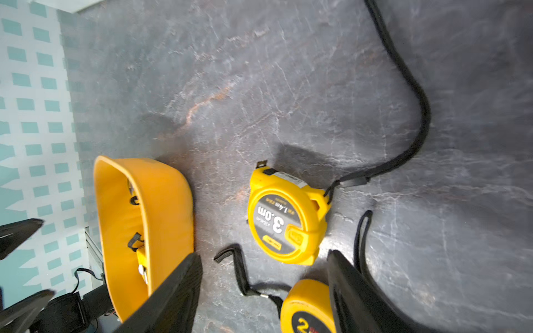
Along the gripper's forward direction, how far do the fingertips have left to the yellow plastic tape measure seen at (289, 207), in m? 0.039 metres.
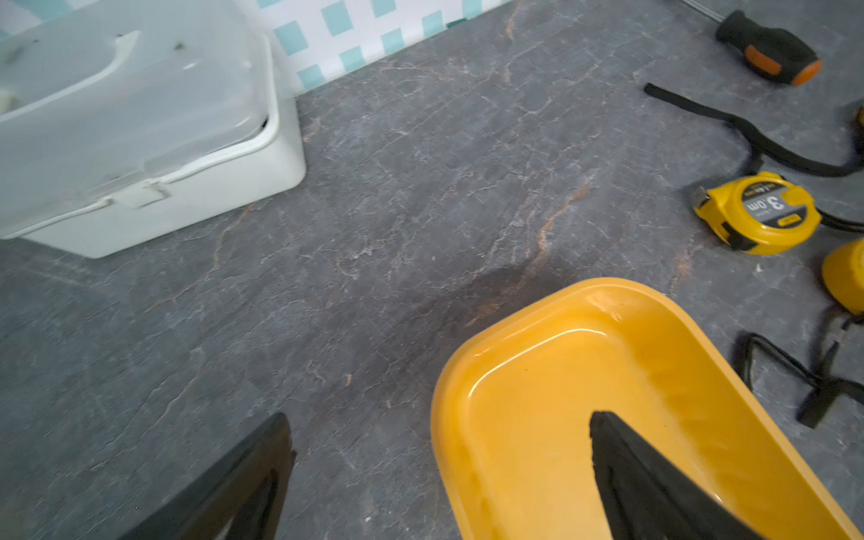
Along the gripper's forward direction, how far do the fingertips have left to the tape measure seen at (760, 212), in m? 0.154 metres.
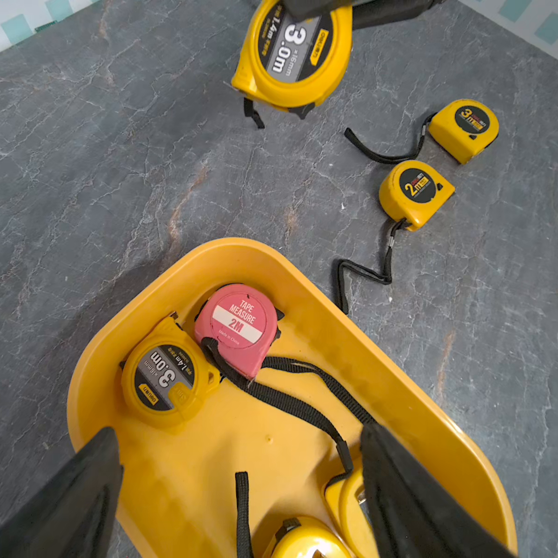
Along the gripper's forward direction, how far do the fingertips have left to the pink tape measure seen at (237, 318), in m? 0.132 metres.
